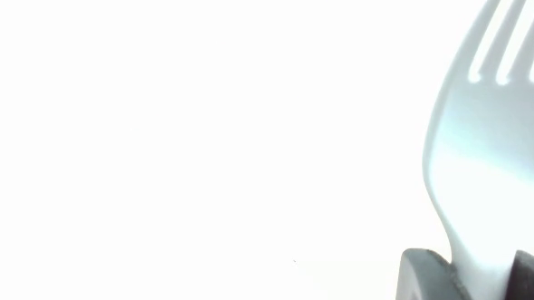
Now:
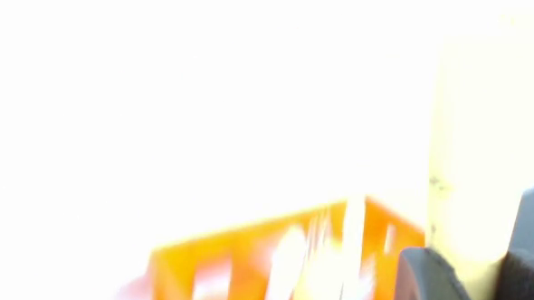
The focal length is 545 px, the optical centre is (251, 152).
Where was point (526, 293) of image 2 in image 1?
on the gripper
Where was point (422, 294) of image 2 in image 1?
on the gripper
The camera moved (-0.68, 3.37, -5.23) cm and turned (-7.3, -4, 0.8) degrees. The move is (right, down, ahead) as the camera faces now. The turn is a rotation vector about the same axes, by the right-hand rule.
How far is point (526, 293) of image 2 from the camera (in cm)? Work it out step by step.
Same point in image 1: it moves with the camera, so can't triangulate
Depth ≈ 9.9 cm
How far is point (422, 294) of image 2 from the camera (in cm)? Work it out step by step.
Same point in image 1: it moves with the camera, so can't triangulate
Depth ≈ 9.1 cm
